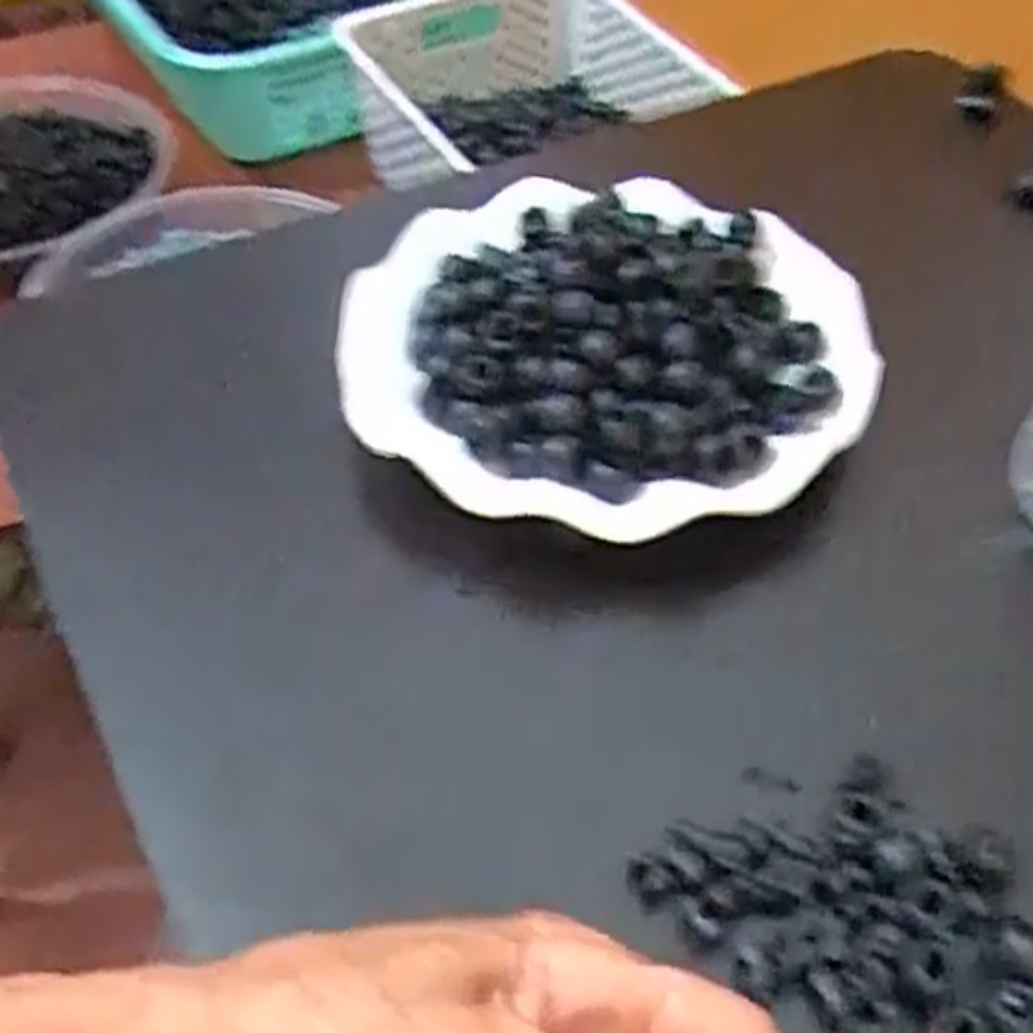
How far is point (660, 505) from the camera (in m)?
0.399
